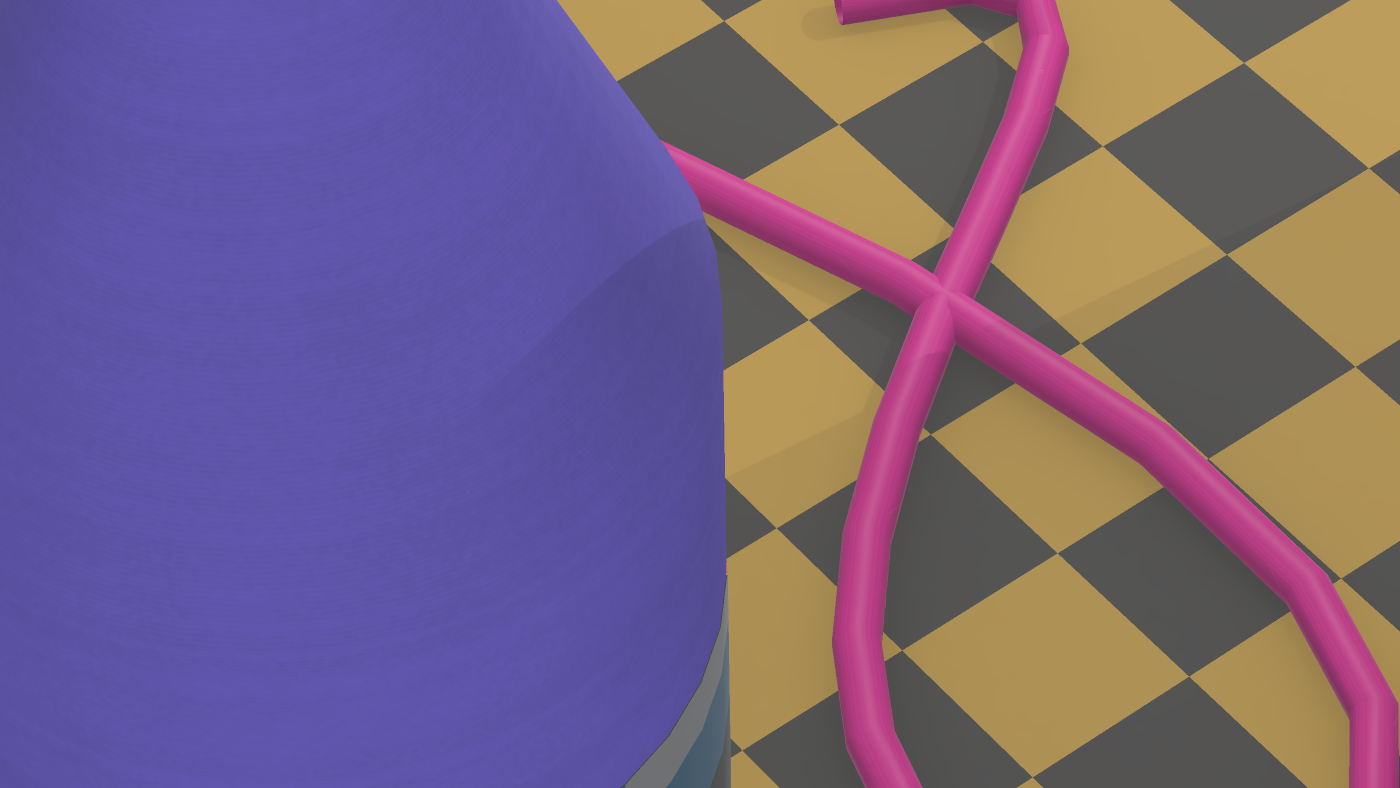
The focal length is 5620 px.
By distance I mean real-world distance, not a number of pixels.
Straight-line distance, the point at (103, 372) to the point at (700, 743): 3.2 inches.
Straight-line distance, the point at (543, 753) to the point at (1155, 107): 11.6 inches.
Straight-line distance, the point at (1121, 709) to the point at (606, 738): 8.3 inches.
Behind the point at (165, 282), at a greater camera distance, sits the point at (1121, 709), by 9.6 inches.
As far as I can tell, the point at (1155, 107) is 29.9 inches from the camera.
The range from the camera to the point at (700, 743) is 20.2 inches.
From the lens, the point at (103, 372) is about 17.9 inches away.
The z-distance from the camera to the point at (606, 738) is 19.3 inches.
